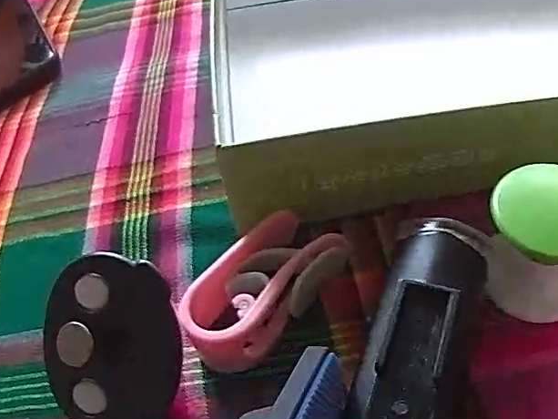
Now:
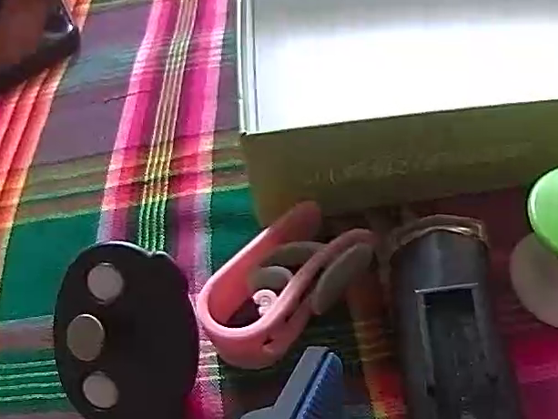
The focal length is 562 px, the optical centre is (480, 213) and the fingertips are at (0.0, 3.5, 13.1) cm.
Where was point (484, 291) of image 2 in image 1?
[463, 289]
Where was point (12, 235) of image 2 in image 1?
[1, 255]
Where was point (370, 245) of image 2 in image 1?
[343, 249]
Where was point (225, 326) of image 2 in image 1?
[207, 330]
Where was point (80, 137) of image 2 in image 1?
[64, 159]
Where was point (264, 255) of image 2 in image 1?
[241, 262]
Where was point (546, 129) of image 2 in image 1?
[514, 132]
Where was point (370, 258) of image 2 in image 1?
[343, 261]
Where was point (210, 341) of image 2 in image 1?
[193, 346]
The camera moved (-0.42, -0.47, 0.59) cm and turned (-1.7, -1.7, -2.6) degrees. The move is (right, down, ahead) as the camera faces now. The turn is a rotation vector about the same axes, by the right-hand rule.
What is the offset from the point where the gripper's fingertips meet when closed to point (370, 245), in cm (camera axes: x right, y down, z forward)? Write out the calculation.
In image 1: (343, 249)
Lens distortion: small
Without the rotation = (343, 249) rotated by (1.7, 1.7, 2.6) degrees = (360, 226)
Disparity in y = 226 − 245 = -19 px
Pixels from centre = 226 − 213 = 13 px
Depth = (focal length × move down − pixels from centre × move ahead) ÷ disparity = (562 × (-0.47) − 13 × 0.59) ÷ (-19) = (-264.14 − 7.67) ÷ (-19) = -271.81 ÷ (-19) = 14.3 cm
Right of the camera = (x − centre x) × depth ÷ focal length = (370 − 480) × 14.3 ÷ 562 = -2.8 cm
Down from the camera = (y − centre y) × depth ÷ focal length = (245 − 213) × 14.3 ÷ 562 = 0.8 cm
Offset = (right, down, depth) − fingertips = (-2.8, 0.8, 14.3) − (0.0, 3.5, 13.1) = (-2.8, -2.7, 1.2) cm
Is that point where the fingertips would close? no
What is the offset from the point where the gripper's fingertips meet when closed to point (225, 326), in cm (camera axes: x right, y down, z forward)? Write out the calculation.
In image 1: (207, 330)
Lens distortion: large, but it has little effect on this depth
Without the rotation = (207, 330) rotated by (1.7, 1.7, 2.6) degrees = (224, 299)
Disparity in y = 299 − 326 = -27 px
Pixels from centre = 299 − 213 = 86 px
Depth = (focal length × move down − pixels from centre × move ahead) ÷ disparity = (562 × (-0.47) − 86 × 0.59) ÷ (-27) = (-264.14 − 50.74) ÷ (-27) = -314.88 ÷ (-27) = 11.7 cm
Right of the camera ≈ -5.8 cm
Down from the camera ≈ 2.6 cm
Offset = (right, down, depth) − fingertips = (-5.8, 2.6, 11.7) − (0.0, 3.5, 13.1) = (-5.8, -0.9, -1.4) cm
Is that point where the fingertips would close? no
